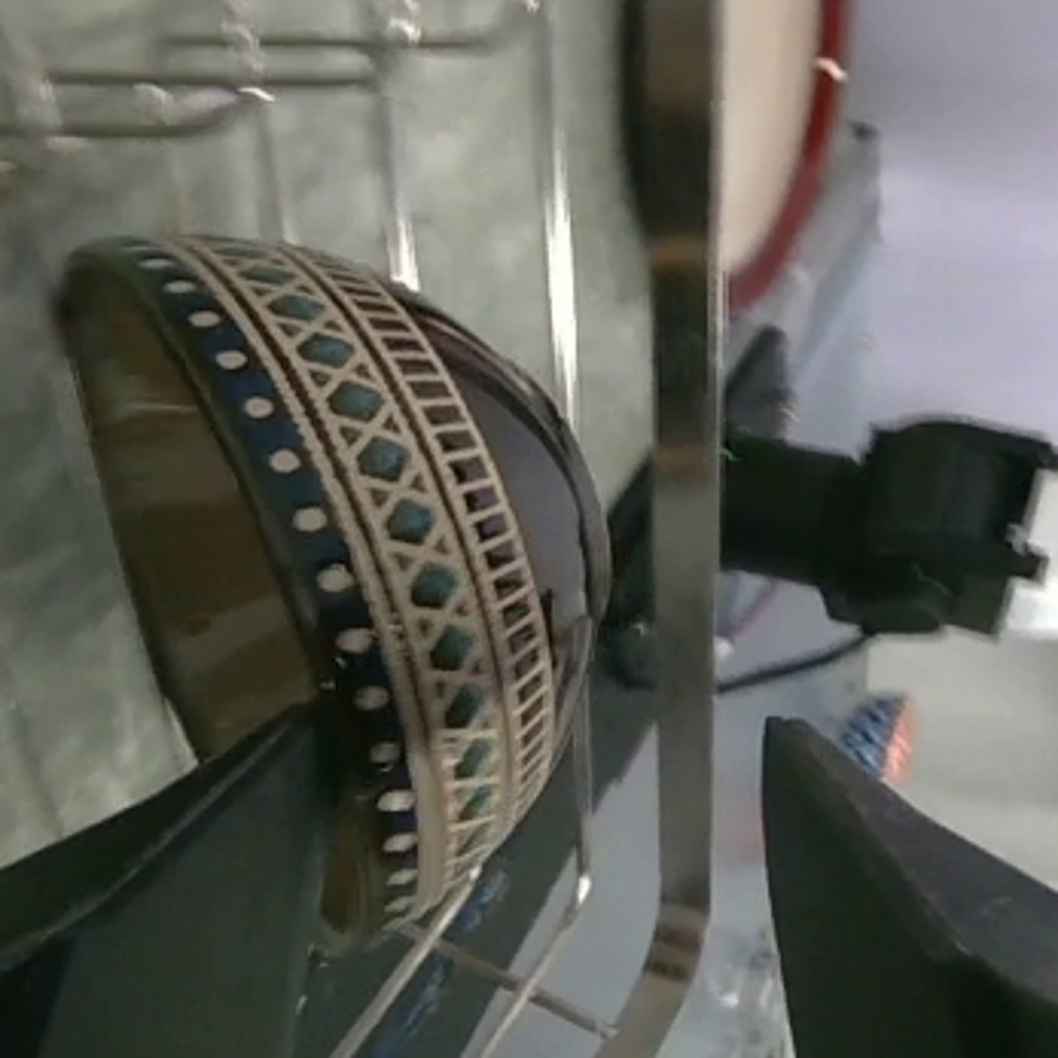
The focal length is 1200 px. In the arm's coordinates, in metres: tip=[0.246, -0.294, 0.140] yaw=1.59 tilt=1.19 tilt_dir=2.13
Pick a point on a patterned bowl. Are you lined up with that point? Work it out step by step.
Patterned bowl: at (361, 525)
Going straight down, the gripper lands at: (493, 724)
Gap right in the image ≈ -0.009 m
Gap up in the image ≈ 0.028 m
Image right, in the arm's axes = (cos(yaw), sin(yaw)) = (cos(1.59), sin(1.59)) = (-0.019, 1.000)
Image up, in the arm's axes = (-sin(yaw), cos(yaw)) = (-1.000, -0.019)
Move = gap right · image right + gap up · image up = -0.009 · (-0.019, 1.000) + 0.028 · (-1.000, -0.019) = (-0.028, -0.010) m
New position = tip + move = (0.246, -0.294) + (-0.028, -0.010) = (0.218, -0.304) m
Length of the move = √((-0.028)² + (-0.010)²) = 0.030 m
Lined up (within 0.02 m)? 0.030 ≥ 0.02, so no
